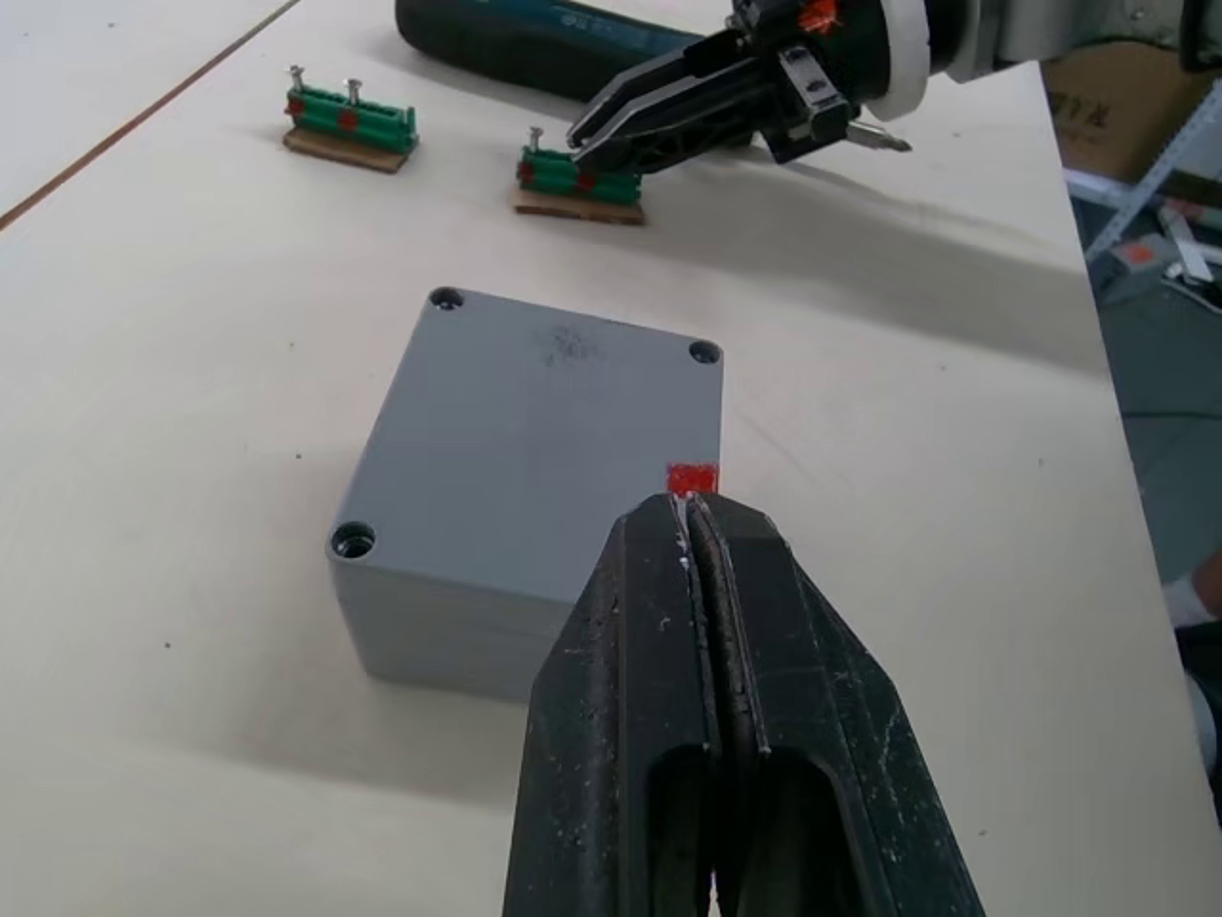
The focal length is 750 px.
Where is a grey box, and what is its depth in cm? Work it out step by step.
Location: (531, 421)
Edge pixels: (446, 686), (597, 319)
Size in pixels = √((597 - 446)² + (686 - 319)²) = 397 px
Real size ≈ 9.0 cm
Depth = focal length · real size / size in pixels = 750 · 9.0 / 397 = 17.0 cm
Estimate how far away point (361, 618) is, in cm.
14.6
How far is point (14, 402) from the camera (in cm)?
19.9
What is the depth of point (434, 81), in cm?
33.2
